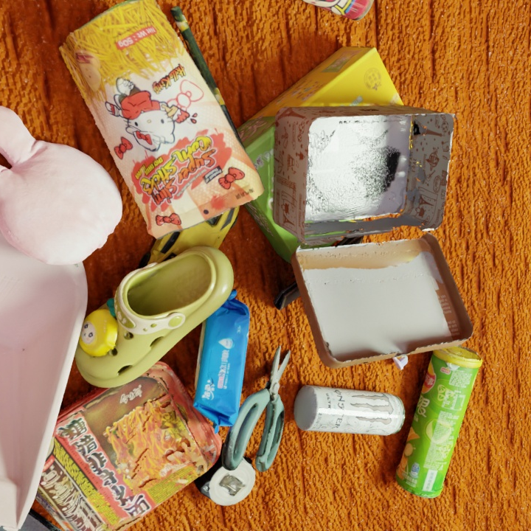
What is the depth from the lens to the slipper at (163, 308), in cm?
67.4
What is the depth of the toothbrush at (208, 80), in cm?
67.5
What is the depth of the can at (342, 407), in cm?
89.9
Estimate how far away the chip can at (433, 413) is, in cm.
97.4
